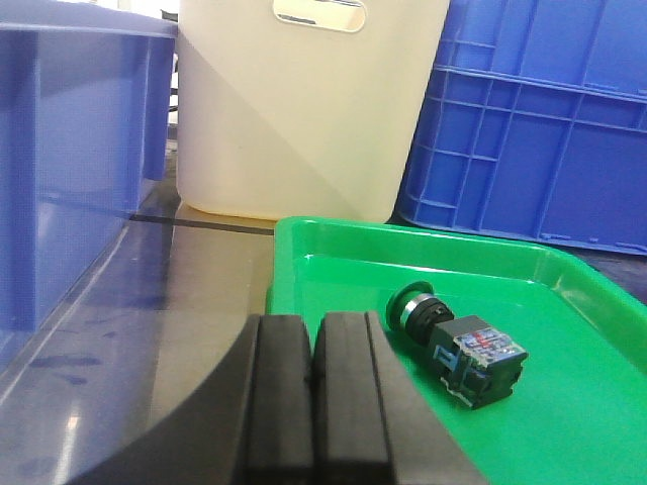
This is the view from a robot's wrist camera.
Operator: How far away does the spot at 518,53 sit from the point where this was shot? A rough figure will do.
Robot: 47 cm
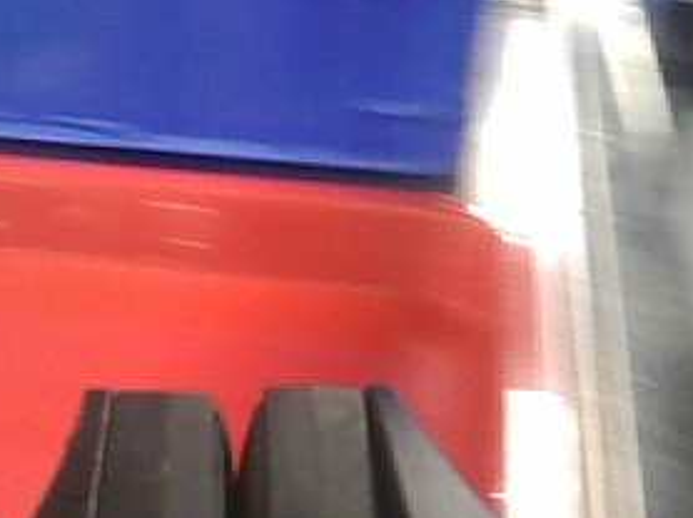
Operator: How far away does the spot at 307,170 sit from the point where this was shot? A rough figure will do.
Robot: 52 cm
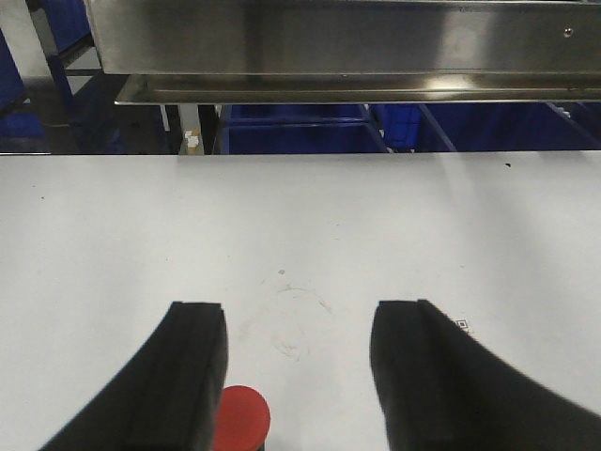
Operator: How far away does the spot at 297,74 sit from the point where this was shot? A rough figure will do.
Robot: 45 cm
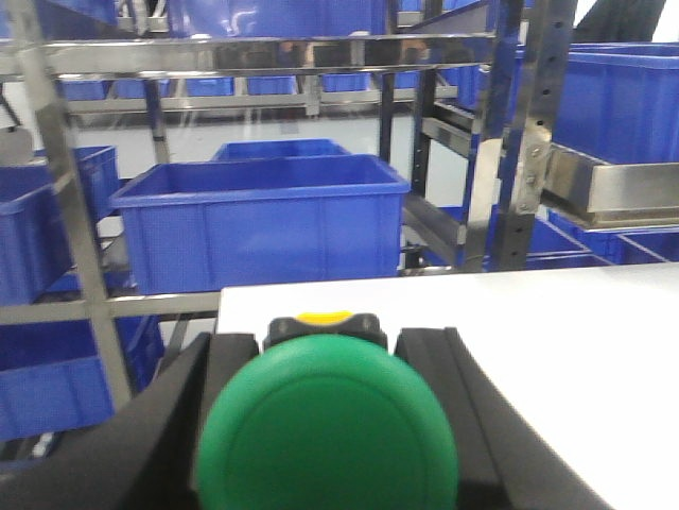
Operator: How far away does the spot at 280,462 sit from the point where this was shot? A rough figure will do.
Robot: 8 cm
